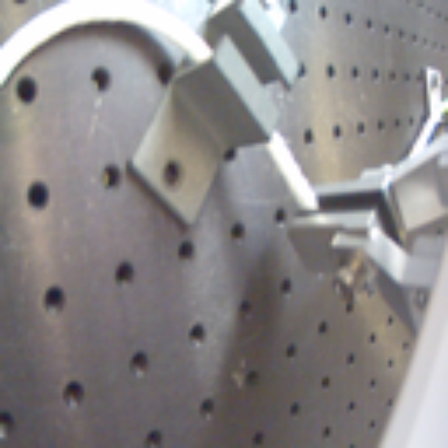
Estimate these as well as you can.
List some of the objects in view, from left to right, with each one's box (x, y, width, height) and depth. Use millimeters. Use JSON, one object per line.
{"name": "white curved tube", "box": [0, 0, 214, 88], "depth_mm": 101}
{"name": "grey metal angle bracket", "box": [130, 38, 146, 186], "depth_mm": 125}
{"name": "grey metal angle bracket", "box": [206, 0, 92, 88], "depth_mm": 119}

